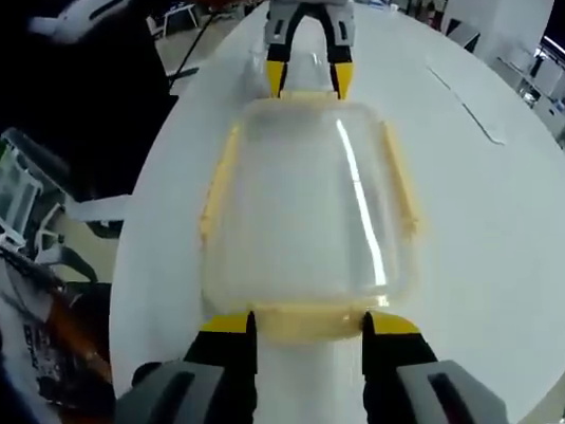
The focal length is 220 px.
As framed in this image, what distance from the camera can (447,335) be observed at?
132 mm

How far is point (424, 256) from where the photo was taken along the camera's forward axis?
0.564 ft

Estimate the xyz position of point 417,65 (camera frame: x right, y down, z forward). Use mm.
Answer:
(330, -384, 399)

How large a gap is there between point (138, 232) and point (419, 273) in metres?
0.284

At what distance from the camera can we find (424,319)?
144 mm

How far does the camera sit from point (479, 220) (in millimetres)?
183

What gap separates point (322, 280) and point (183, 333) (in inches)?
5.00

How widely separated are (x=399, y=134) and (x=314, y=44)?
377 mm

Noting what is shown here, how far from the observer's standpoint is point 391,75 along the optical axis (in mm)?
349

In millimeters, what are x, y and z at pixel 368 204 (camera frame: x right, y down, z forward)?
(72, -6, 179)

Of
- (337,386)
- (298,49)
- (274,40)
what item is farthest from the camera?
(298,49)

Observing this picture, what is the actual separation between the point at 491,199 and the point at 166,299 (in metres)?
0.392

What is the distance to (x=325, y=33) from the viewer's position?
185mm

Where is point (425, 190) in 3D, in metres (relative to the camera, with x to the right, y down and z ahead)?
(0.155, -0.024, 0.207)

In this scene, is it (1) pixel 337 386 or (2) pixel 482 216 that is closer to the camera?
(1) pixel 337 386

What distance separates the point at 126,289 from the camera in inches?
6.93

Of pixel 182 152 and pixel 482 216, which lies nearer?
pixel 482 216

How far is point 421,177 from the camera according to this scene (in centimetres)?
21.7

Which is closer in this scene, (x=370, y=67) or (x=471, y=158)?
(x=471, y=158)

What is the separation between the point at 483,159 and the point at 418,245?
21.9 centimetres

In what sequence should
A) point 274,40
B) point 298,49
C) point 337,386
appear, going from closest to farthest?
1. point 337,386
2. point 274,40
3. point 298,49

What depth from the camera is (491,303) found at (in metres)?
0.135

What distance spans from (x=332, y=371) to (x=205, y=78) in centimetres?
48.9
